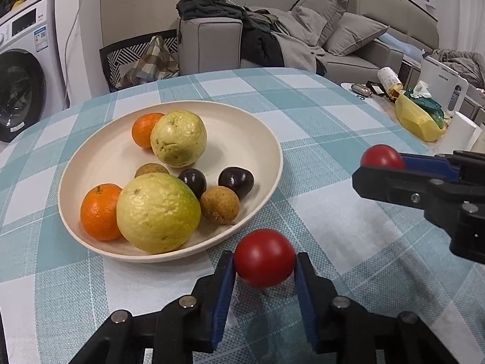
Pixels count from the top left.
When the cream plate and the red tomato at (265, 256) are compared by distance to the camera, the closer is the red tomato.
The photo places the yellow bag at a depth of 49 centimeters.
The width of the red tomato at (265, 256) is 3 centimeters.
